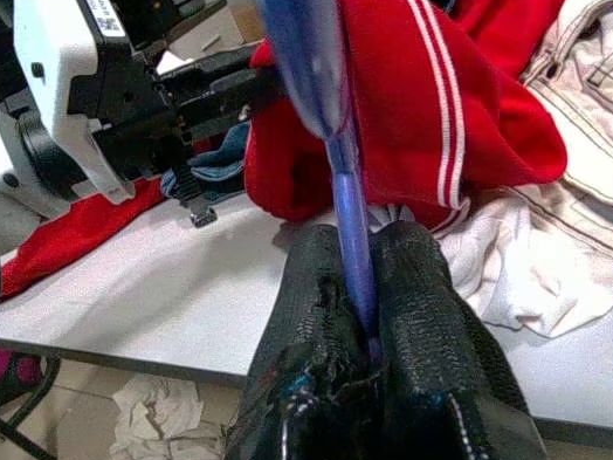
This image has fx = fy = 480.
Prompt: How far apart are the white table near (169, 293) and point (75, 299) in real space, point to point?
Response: 108 millimetres

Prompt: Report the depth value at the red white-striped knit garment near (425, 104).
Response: 189 millimetres

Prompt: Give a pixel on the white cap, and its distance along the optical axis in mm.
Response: not in frame

